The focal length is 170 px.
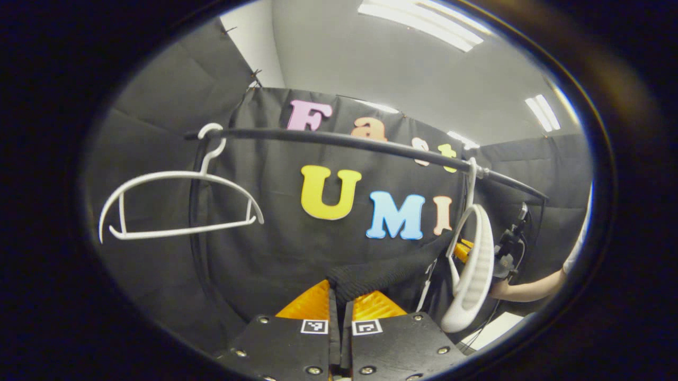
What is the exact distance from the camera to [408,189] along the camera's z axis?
100.0 centimetres

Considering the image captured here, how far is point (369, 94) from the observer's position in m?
2.207

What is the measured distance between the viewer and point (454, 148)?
3.746 ft

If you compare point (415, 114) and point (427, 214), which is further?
point (415, 114)

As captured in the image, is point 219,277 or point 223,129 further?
point 219,277

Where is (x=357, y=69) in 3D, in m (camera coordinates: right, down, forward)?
(0.257, -1.886, 1.679)

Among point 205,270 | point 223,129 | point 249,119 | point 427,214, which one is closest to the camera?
point 223,129

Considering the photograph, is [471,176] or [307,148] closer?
[471,176]

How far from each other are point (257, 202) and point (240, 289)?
58.3 centimetres

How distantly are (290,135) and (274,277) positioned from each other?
84.7cm

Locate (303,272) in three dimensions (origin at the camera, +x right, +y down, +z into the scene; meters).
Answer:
(-0.183, 0.471, 0.782)

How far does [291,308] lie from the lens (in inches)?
3.08

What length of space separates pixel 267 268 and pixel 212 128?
808mm

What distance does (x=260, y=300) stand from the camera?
2.262 ft

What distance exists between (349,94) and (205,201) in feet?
8.564

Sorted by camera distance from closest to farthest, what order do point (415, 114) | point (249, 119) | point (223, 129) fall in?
point (223, 129), point (249, 119), point (415, 114)

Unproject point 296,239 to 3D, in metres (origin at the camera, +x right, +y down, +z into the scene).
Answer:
(-0.213, 0.272, 0.814)

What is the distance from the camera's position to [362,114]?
3.244 feet

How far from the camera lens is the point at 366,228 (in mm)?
907

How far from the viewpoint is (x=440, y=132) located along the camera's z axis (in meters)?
1.119

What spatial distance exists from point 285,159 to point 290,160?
1.08 inches

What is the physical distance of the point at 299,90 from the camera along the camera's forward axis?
2.978ft

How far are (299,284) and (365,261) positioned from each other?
1.289 feet
